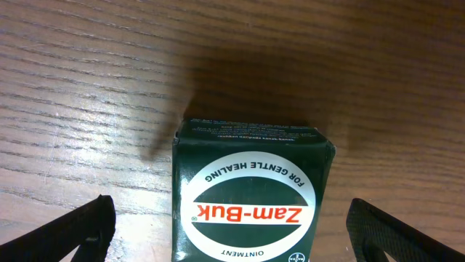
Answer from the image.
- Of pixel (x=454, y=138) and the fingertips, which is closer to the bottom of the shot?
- the fingertips
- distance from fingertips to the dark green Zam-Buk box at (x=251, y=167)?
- 2 cm
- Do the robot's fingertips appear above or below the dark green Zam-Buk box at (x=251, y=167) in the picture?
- below
